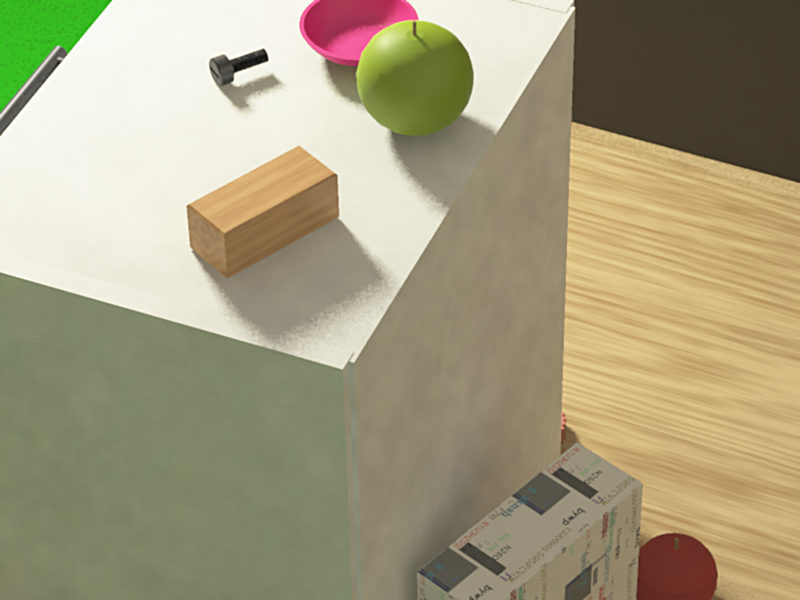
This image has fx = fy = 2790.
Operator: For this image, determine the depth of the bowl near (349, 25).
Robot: 6.0 ft.
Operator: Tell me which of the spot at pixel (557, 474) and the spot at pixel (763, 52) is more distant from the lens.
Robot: The spot at pixel (763, 52).
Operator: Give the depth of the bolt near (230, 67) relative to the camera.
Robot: 5.8 ft.
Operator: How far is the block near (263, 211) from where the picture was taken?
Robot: 5.4 ft.
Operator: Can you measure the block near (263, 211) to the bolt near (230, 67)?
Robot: 0.5 ft.
